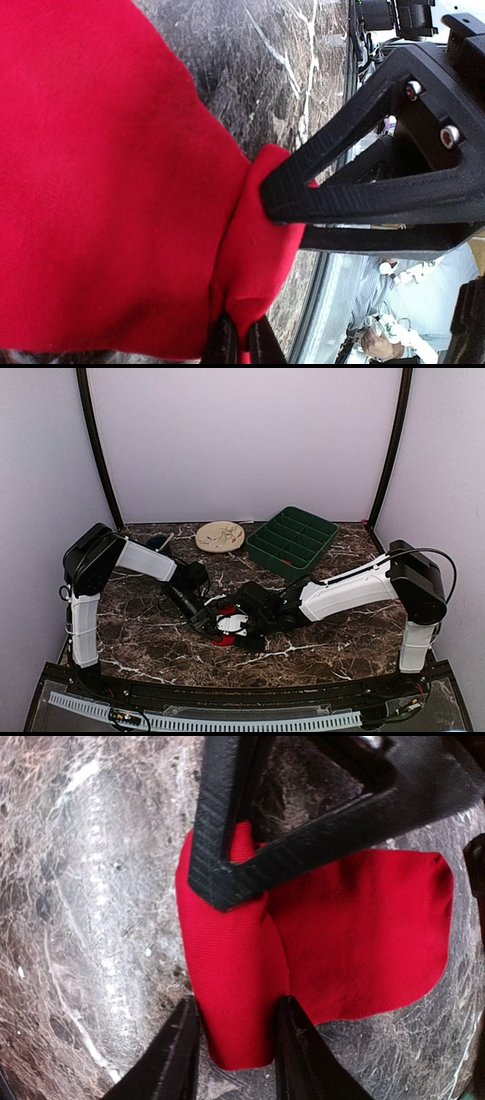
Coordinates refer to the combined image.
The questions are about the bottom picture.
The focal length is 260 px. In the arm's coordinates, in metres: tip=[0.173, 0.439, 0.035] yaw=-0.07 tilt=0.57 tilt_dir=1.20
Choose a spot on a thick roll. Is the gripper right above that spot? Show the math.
Thick roll: at (232, 964)
Where the gripper would land: (238, 1011)
Error right in the image: about -0.002 m
Error up in the image: about 0.016 m
Image right, in the arm's axes = (cos(yaw), sin(yaw)) = (cos(-0.07), sin(-0.07)) = (0.998, -0.070)
Image up, in the arm's axes = (-sin(yaw), cos(yaw)) = (0.070, 0.998)
Move = error right * image right + error up * image up = -0.002 * (0.998, -0.070) + 0.016 * (0.070, 0.998) = (-0.001, 0.016) m
New position = tip + move = (0.173, 0.439) + (-0.001, 0.016) = (0.172, 0.455) m
Length of the move = sqrt((-0.001)^2 + 0.016^2) = 0.016 m
Lined up (within 0.02 m)? 0.016 < 0.02, so yes
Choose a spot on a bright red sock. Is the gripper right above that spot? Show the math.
Bright red sock: at (364, 932)
Where the gripper would land: (238, 1011)
Error right in the image: about 0.059 m
Error up in the image: about 0.023 m
Image right, in the arm's axes = (cos(yaw), sin(yaw)) = (cos(-0.07), sin(-0.07)) = (0.998, -0.070)
Image up, in the arm's axes = (-sin(yaw), cos(yaw)) = (0.070, 0.998)
Move = error right * image right + error up * image up = 0.059 * (0.998, -0.070) + 0.023 * (0.070, 0.998) = (0.060, 0.019) m
New position = tip + move = (0.173, 0.439) + (0.060, 0.019) = (0.233, 0.458) m
Length of the move = sqrt(0.060^2 + 0.019^2) = 0.063 m
Lined up (within 0.02 m)? 0.063 >= 0.02, so no
